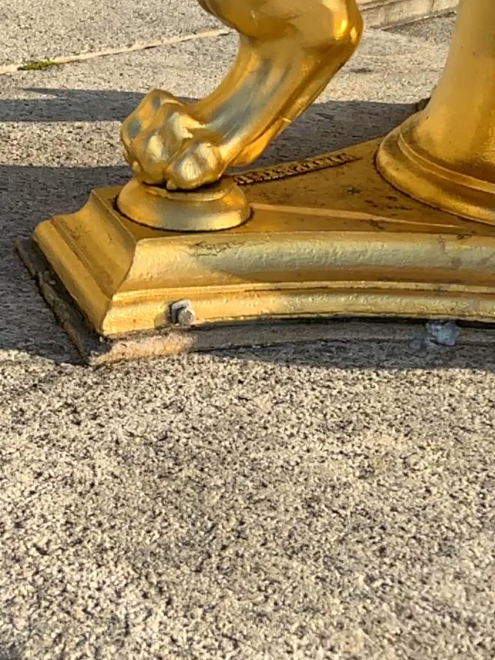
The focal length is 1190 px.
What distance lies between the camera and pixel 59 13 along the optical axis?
1.83 meters

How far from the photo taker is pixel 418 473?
30.2 inches

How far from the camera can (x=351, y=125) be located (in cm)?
149

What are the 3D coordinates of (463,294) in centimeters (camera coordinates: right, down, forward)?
(17, -3, 94)

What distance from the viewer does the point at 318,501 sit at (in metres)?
0.73

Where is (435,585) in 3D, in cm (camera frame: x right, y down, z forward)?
(11, 14, 66)

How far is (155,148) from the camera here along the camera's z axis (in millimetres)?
926

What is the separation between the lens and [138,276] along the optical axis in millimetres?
896

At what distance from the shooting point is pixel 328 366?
34.9 inches

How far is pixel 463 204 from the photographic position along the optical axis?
998mm

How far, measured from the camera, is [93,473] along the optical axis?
2.43 feet
